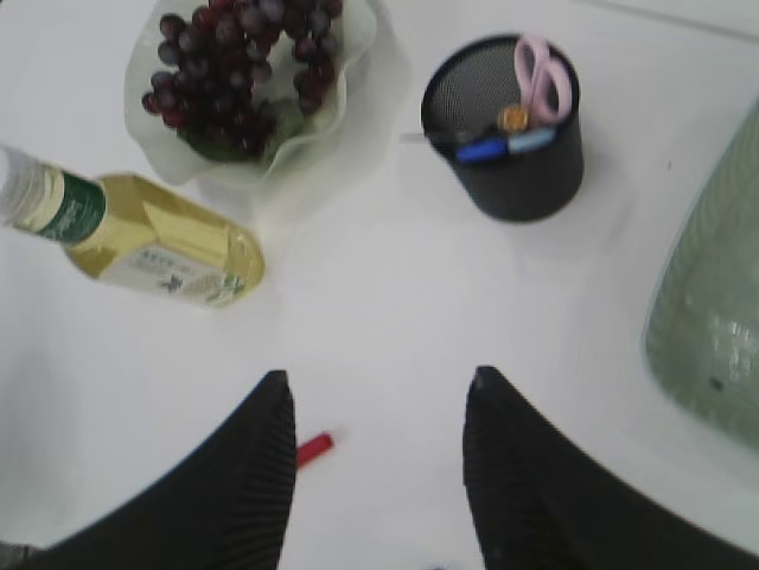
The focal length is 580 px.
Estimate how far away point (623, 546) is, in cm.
6.2
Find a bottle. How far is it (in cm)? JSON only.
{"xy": [125, 230], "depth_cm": 33.3}
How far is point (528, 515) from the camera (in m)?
0.078
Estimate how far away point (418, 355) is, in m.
0.390
